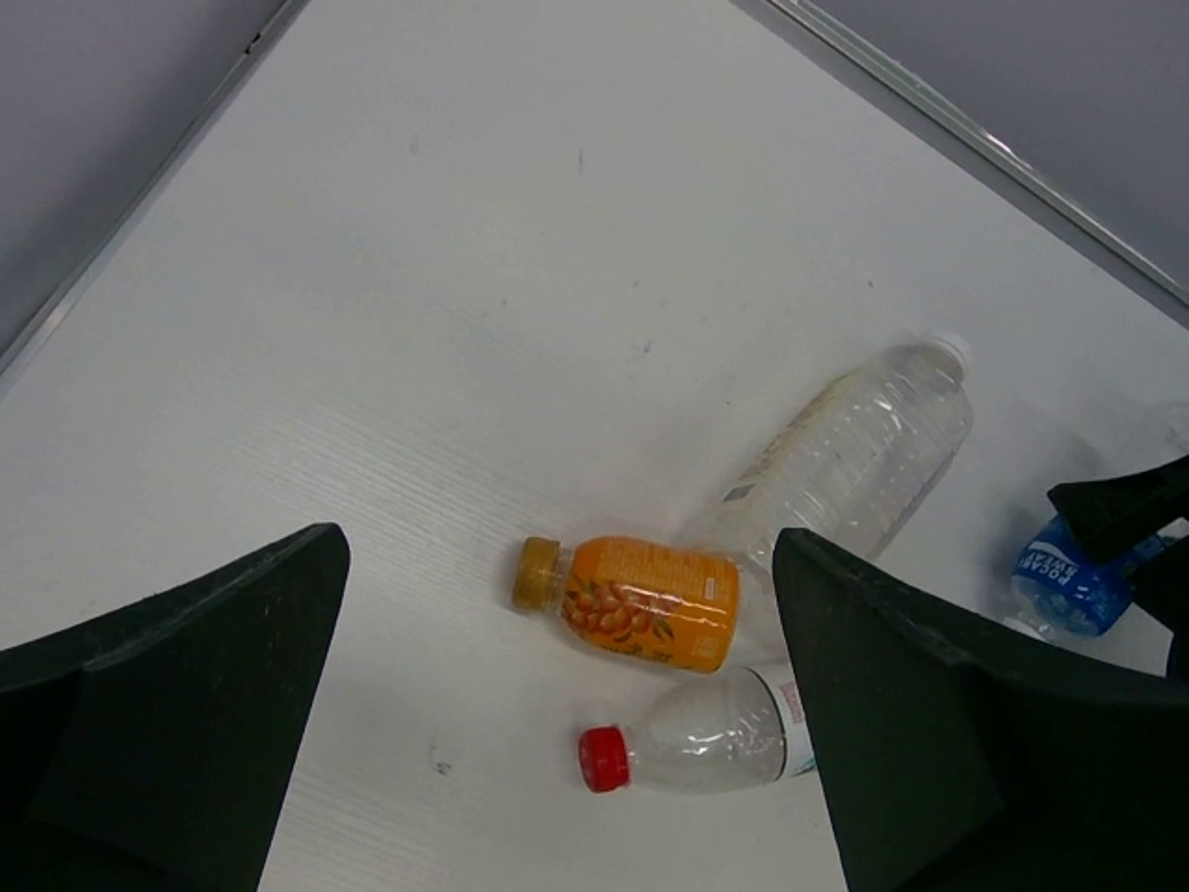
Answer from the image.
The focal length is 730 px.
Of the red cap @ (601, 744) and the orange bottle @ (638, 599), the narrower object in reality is the red cap.
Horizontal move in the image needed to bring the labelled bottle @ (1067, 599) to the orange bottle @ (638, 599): left.
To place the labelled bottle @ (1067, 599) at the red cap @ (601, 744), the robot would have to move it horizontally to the left in the image.
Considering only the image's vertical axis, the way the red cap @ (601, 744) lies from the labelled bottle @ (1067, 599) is down.
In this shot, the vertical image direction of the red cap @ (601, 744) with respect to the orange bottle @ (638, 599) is down.
